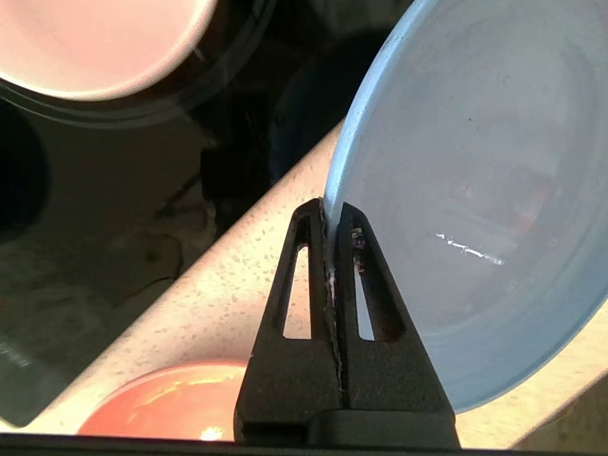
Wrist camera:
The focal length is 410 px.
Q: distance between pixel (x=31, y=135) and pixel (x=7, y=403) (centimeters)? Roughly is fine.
18 cm

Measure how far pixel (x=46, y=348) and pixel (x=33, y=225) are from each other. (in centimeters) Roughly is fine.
8 cm

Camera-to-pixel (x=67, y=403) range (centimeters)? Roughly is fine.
27 cm

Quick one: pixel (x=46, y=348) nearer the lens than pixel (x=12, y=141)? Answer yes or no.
no

